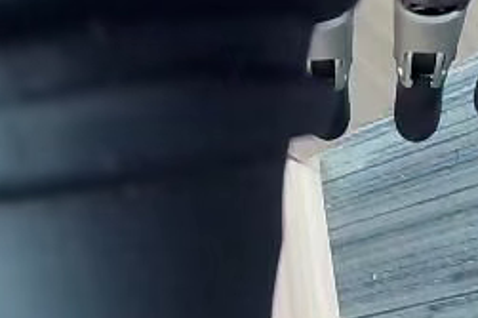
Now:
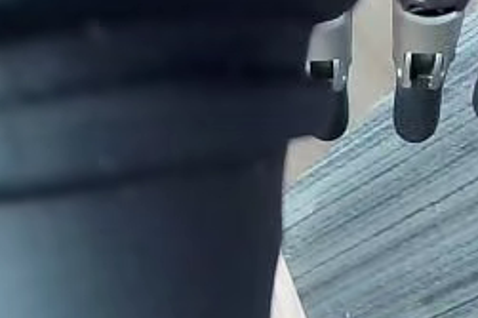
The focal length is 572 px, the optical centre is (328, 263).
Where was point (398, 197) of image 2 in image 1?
[450, 171]
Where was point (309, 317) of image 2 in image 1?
[337, 270]
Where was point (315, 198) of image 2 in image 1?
[367, 155]
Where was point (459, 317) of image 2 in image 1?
out of view
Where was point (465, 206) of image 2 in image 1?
out of view
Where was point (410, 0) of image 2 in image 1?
on the gripper
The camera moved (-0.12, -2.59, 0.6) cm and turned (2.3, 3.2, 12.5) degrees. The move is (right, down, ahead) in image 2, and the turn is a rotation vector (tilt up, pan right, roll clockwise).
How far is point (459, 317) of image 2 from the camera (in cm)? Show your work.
Match in image 1: out of view, so can't triangulate
Estimated depth: about 62.4 cm
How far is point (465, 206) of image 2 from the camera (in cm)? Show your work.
Match in image 1: out of view, so can't triangulate
Estimated depth: about 62.9 cm
